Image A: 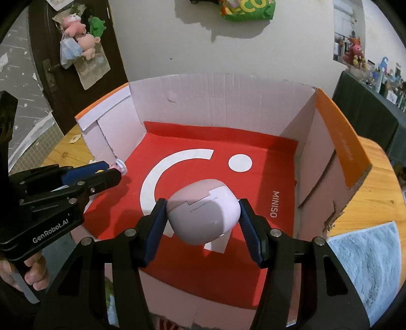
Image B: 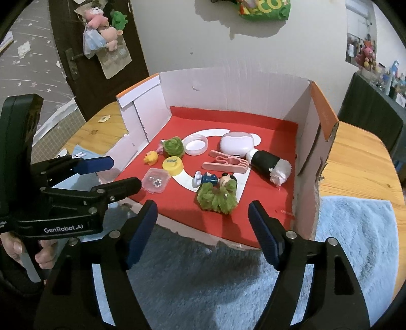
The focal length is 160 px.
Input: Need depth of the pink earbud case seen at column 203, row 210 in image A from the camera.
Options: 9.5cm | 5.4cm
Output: 9.5cm
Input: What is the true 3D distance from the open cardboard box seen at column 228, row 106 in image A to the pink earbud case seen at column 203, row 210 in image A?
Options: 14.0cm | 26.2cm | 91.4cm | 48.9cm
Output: 14.0cm
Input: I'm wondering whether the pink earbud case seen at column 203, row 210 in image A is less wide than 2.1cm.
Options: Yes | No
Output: No
